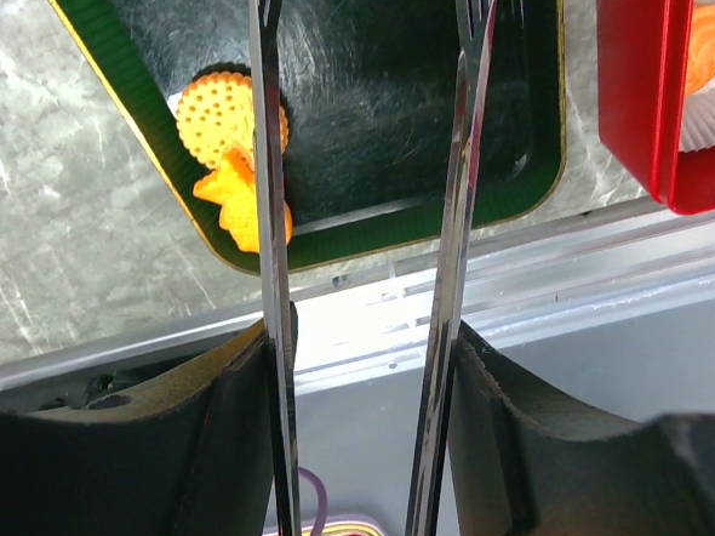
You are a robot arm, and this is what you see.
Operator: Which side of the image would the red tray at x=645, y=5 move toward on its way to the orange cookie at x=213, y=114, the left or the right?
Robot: left
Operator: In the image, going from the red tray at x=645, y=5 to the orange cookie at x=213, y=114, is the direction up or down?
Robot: down
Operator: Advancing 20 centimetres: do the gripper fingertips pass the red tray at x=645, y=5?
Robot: yes
